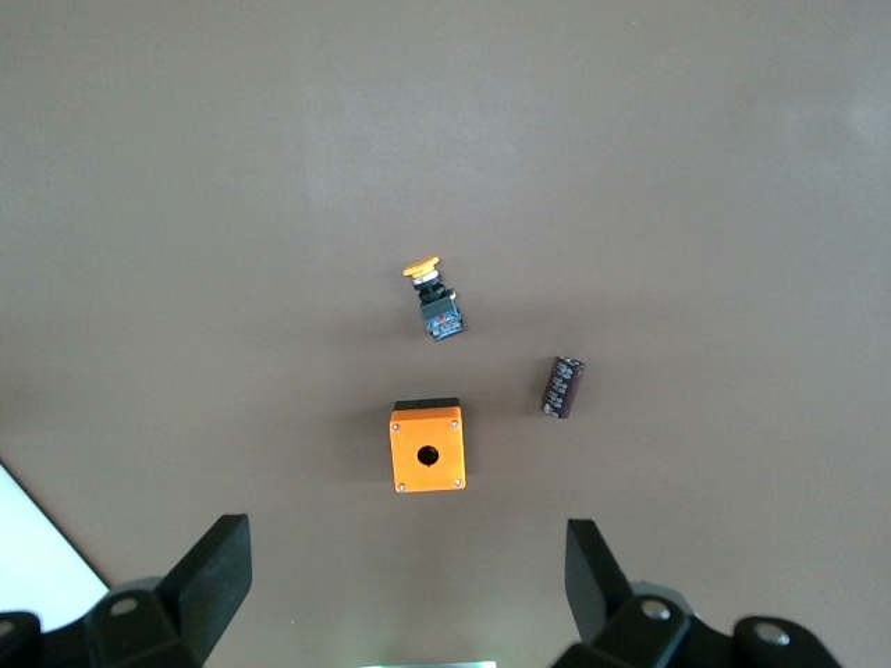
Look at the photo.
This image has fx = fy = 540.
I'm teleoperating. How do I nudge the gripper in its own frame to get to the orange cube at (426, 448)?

0.009 m left / 0.101 m down / 0.382 m forward

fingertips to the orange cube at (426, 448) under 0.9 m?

yep

